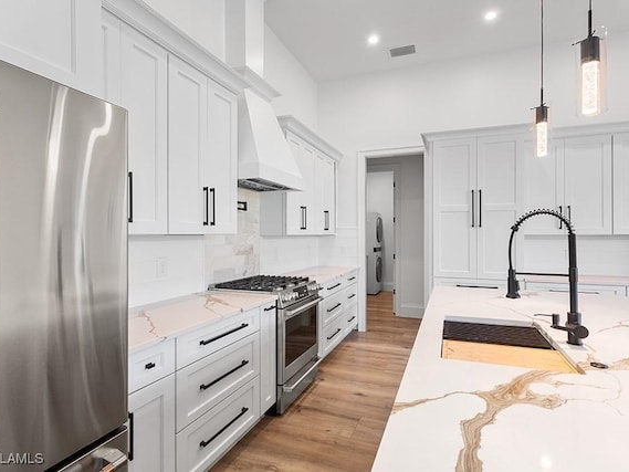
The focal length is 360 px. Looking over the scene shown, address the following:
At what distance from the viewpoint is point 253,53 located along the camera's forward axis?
3141 millimetres

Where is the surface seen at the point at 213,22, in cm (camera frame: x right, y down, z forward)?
(-83, -177, 301)

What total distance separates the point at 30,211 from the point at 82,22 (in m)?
0.84

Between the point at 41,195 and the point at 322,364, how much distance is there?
3.23m

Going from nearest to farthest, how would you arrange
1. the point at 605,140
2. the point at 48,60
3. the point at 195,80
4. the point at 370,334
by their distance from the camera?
1. the point at 48,60
2. the point at 195,80
3. the point at 605,140
4. the point at 370,334

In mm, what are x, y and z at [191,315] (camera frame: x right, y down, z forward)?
(-663, 431, 1962)

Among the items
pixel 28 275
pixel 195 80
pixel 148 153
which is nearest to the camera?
pixel 28 275

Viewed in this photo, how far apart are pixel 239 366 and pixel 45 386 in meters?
1.30

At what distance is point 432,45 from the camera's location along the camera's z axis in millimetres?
4203

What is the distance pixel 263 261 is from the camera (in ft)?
12.0

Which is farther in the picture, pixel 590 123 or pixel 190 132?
pixel 590 123

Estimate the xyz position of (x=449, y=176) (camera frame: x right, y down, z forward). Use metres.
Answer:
(1.54, -0.68, 4.07)

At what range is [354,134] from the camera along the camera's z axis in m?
5.03

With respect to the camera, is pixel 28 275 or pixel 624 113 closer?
pixel 28 275

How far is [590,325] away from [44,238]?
83.3 inches

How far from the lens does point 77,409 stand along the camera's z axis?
1.05 meters

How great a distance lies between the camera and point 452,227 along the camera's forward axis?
4.05 m

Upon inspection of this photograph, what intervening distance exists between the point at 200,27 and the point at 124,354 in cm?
264

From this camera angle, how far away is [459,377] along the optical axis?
3.47 feet

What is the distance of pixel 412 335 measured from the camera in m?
4.71

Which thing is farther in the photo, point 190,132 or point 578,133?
point 578,133

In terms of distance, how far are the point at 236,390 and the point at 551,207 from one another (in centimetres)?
372

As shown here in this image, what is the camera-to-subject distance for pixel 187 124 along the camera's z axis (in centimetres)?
224
